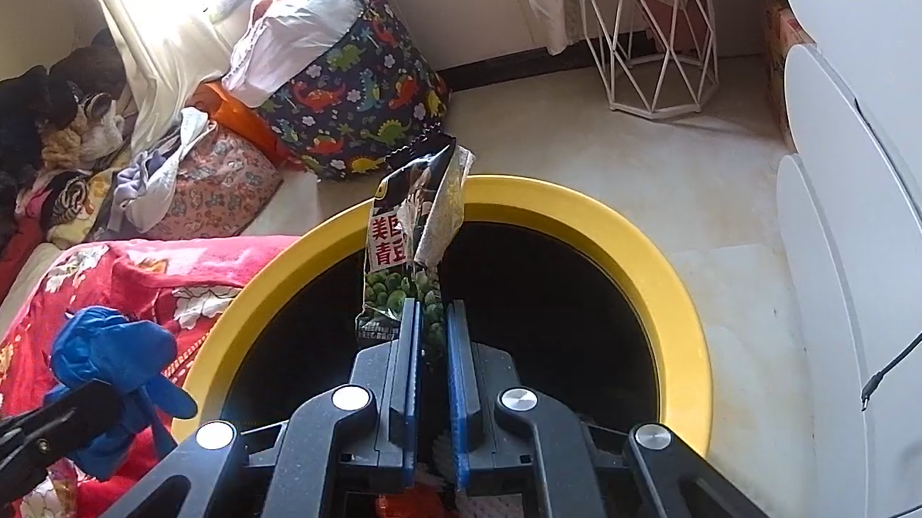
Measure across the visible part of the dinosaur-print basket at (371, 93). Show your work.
Physical size: about 49.4 cm
Opposite edges: (286, 145), (413, 44)
Size in pixels = sqrt((413 - 286)^2 + (145 - 44)^2) = 162 px
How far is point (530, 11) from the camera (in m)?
1.226
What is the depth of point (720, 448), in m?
0.436
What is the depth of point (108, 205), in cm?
141.8
